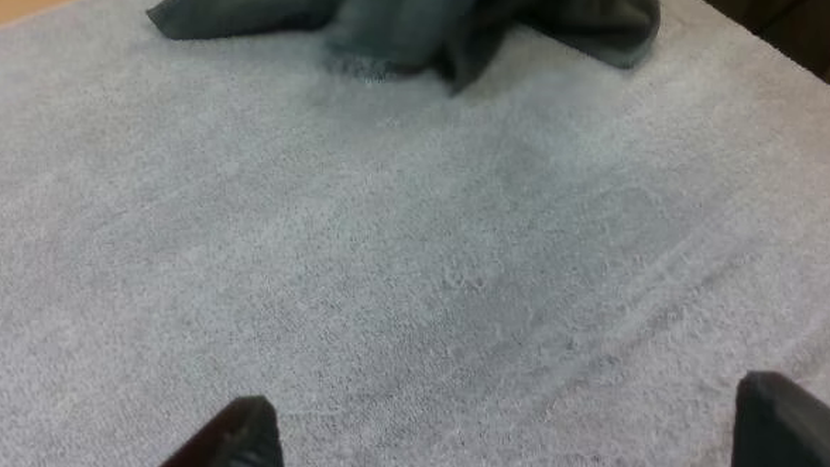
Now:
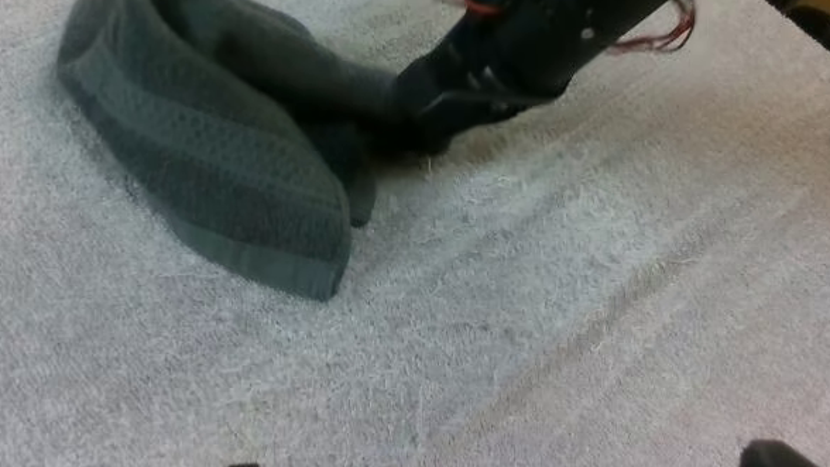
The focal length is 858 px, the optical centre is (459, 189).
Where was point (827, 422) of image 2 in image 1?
out of view
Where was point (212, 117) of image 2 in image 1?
moved
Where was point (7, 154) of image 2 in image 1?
[148, 303]
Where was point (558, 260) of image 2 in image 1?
[668, 389]
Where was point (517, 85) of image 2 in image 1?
moved
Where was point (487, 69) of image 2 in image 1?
moved
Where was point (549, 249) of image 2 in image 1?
[658, 377]
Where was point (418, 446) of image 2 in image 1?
out of view
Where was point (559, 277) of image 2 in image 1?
[670, 406]
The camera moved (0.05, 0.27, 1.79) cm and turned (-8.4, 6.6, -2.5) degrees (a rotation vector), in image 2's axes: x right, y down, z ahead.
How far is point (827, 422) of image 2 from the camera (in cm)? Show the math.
In image 1: out of view, so can't triangulate
Estimated depth ≈ 41.4 cm
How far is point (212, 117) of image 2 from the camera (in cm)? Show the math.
In image 1: it moved, so can't triangulate
Estimated depth ≈ 33.2 cm
